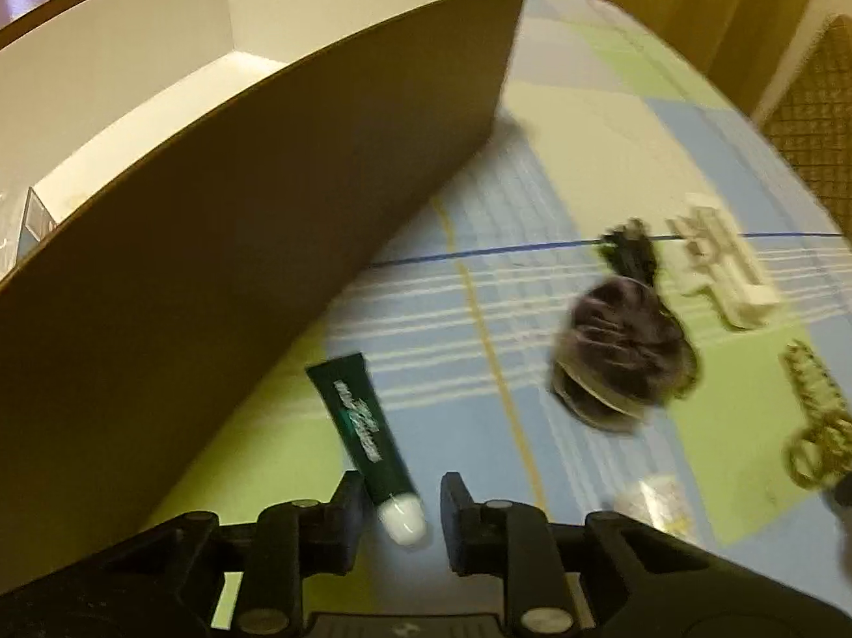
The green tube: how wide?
0.018 m
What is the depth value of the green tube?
0.195 m
